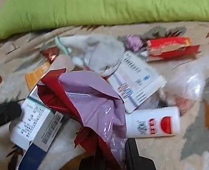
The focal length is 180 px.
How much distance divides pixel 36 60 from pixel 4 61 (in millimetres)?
126

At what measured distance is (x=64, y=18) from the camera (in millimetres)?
475

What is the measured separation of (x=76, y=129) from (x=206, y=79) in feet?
0.62

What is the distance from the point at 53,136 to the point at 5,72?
0.905ft

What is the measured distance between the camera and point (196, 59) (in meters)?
0.27

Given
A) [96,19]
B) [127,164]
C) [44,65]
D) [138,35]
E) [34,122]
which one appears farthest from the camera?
[96,19]

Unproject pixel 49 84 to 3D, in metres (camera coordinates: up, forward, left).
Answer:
(0.000, 0.103, 0.032)

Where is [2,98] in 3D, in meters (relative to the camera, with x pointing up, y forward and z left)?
(-0.023, 0.318, 0.201)

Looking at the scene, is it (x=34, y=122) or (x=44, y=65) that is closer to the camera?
(x=34, y=122)

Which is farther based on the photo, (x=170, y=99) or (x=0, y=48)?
(x=0, y=48)

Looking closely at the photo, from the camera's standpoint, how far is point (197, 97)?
17.7 cm

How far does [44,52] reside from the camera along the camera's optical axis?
0.966ft

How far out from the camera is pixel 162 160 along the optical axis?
0.530 ft

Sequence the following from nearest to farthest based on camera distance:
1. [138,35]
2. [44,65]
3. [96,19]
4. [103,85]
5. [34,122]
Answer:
[103,85] < [34,122] < [44,65] < [138,35] < [96,19]

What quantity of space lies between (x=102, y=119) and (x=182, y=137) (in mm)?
122

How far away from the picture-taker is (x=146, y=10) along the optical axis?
39.9 cm

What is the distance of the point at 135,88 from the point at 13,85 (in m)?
0.27

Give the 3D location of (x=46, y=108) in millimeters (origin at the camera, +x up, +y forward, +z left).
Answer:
(-24, 184, 61)

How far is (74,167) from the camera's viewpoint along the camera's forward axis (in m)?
0.18

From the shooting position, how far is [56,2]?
0.48 meters

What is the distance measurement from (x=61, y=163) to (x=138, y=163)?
0.13 metres

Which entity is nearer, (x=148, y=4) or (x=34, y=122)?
(x=34, y=122)

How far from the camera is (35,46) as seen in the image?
1.492ft
